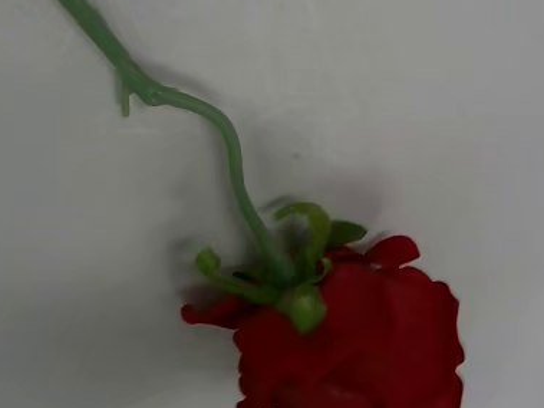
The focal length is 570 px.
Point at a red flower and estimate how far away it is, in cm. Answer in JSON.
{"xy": [385, 345], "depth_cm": 16.9}
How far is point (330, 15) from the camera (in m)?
0.17
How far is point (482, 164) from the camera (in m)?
0.22
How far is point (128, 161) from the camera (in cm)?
17.5
